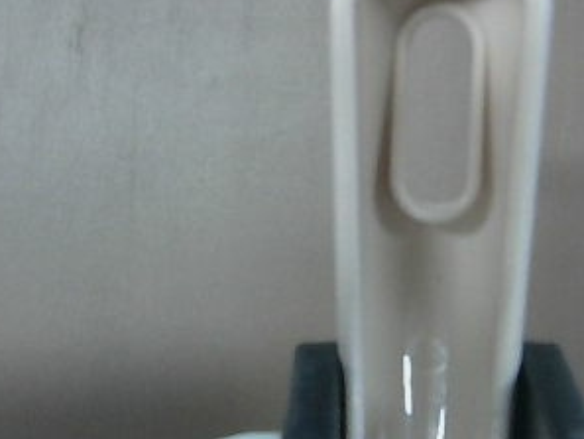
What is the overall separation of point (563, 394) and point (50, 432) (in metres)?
0.172

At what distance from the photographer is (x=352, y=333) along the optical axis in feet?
0.488

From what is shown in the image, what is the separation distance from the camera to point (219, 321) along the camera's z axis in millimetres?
255

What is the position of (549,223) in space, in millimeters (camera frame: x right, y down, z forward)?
(70, 1, 242)

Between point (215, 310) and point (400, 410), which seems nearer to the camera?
point (400, 410)

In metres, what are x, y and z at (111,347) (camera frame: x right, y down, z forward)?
(-0.050, 0.036, 0.260)

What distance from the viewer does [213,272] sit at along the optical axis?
0.256 metres

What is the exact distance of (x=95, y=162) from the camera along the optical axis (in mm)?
261

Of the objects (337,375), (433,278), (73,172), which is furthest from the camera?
(73,172)

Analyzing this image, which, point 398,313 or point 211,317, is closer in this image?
point 398,313

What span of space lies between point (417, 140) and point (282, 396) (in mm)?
79

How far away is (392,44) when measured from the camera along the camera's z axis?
0.163 metres

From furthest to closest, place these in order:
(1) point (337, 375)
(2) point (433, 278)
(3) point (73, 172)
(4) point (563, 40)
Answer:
(3) point (73, 172), (4) point (563, 40), (2) point (433, 278), (1) point (337, 375)

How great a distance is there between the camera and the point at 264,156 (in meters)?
0.254

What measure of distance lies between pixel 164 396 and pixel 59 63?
9.8cm

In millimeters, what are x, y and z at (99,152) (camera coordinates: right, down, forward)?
(-54, -19, 261)

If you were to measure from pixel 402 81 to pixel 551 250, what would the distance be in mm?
95

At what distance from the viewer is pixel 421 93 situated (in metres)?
0.246

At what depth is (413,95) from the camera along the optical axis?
0.246 meters

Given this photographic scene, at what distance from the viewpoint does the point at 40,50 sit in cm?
26.4

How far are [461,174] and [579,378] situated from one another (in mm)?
63

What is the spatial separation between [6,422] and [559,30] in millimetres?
188
